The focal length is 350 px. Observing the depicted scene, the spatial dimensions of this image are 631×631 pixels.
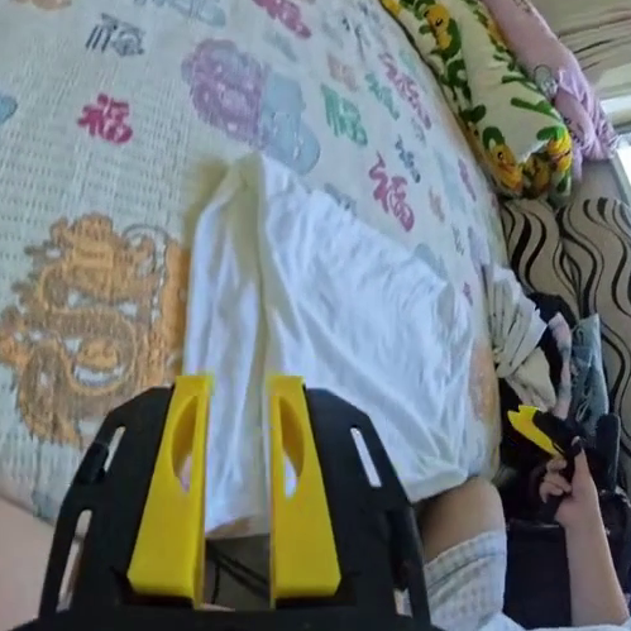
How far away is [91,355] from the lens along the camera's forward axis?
0.610 ft

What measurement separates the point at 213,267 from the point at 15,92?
0.702 feet

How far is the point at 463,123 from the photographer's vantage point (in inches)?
44.86

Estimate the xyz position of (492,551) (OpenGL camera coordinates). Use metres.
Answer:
(0.300, -0.351, -0.451)

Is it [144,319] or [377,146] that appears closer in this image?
[144,319]

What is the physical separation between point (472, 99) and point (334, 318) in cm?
116.2

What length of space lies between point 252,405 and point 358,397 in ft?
0.497

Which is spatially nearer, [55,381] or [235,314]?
[55,381]

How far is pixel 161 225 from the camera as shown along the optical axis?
0.249m

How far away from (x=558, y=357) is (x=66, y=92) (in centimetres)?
98.1

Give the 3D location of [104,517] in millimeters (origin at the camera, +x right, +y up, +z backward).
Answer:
(-44, -43, -58)

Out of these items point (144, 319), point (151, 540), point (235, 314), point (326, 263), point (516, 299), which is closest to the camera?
point (151, 540)

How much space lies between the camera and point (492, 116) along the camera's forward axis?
1035 millimetres

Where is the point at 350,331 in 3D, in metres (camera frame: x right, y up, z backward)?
(0.039, -0.017, -0.390)

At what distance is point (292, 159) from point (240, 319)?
208 mm

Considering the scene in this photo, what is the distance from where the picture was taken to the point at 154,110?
10.34 inches

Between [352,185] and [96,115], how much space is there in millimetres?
316

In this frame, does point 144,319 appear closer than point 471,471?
Yes

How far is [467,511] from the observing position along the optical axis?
51.7cm

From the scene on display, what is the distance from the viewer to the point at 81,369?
7.01 inches

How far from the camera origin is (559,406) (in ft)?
2.368

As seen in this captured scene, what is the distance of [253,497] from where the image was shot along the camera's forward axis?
25.0 cm

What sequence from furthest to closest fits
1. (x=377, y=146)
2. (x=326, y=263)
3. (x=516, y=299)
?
(x=516, y=299), (x=377, y=146), (x=326, y=263)
